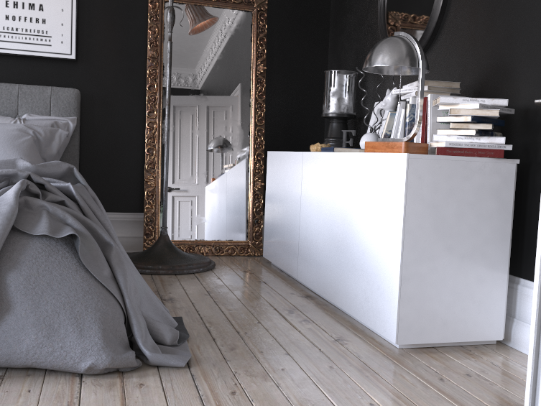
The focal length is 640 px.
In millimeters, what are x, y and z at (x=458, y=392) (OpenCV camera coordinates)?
(701, 706, 2336)

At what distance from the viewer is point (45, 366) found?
2.36m

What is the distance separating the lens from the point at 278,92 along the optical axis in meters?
5.56

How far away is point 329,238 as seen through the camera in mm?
3618

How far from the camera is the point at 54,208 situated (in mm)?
2646

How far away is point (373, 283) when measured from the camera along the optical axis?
3012mm

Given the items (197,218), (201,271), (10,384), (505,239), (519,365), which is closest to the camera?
(10,384)

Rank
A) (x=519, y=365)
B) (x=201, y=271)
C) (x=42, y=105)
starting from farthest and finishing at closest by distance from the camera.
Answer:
(x=42, y=105)
(x=201, y=271)
(x=519, y=365)

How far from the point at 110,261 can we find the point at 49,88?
271 centimetres

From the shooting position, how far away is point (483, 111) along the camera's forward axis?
111 inches

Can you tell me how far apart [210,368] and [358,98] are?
2.99 metres

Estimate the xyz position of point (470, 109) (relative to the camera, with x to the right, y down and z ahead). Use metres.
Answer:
(0.90, -0.42, 2.82)

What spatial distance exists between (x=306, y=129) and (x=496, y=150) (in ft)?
9.70

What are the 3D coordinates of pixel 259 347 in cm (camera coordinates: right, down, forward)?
(-5, 64, 281)

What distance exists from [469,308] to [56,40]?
149 inches

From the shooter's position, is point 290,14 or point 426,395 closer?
point 426,395

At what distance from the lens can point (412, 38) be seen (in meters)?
3.00

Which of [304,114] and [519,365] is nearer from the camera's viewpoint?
[519,365]

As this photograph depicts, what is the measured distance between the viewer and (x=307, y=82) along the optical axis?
18.4 feet

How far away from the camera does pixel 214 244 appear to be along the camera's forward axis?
5.28 metres

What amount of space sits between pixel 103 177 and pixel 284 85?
5.65 feet

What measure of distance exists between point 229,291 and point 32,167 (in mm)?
1489

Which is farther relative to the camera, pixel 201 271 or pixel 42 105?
pixel 42 105
